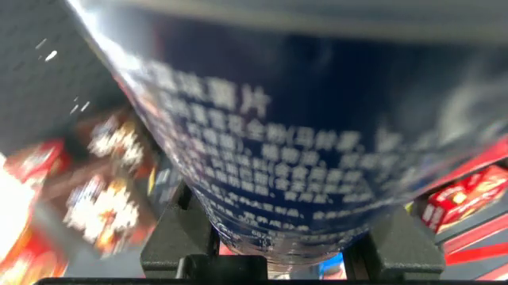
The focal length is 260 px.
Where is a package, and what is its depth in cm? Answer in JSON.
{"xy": [99, 205], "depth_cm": 32.2}
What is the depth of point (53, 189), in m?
0.300
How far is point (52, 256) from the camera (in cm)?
31.6
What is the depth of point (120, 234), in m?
0.355
